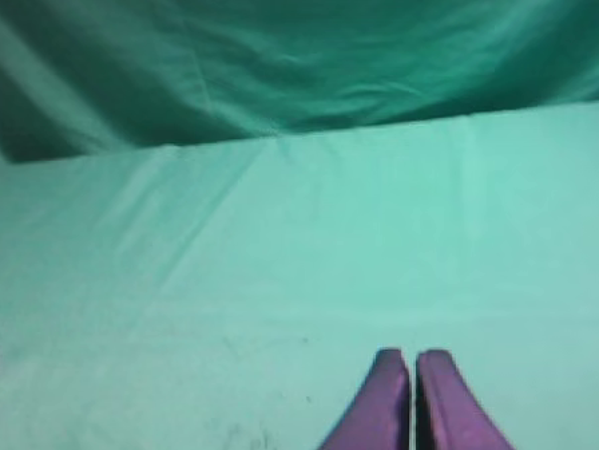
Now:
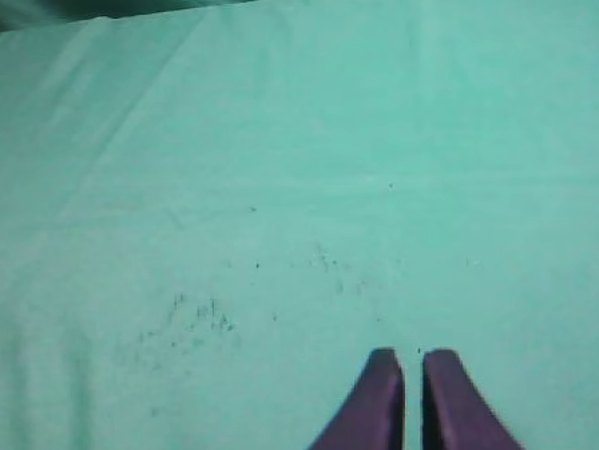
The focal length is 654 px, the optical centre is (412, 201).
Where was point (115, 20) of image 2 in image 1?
[182, 149]
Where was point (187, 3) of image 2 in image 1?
[249, 134]
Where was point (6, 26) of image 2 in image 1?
[81, 151]
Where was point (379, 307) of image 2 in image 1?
hidden
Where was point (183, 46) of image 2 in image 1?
[243, 175]
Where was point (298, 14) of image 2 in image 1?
[349, 147]
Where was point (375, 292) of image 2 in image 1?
hidden
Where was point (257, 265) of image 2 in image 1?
[308, 398]
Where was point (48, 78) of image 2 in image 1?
[119, 203]
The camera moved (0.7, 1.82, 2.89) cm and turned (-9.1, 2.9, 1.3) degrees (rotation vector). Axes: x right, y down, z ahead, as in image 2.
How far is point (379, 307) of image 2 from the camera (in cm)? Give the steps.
In image 1: hidden, so can't triangulate
Depth by eye: about 31.5 cm
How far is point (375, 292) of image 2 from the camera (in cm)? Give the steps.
In image 1: hidden, so can't triangulate
Depth by eye: about 32.4 cm
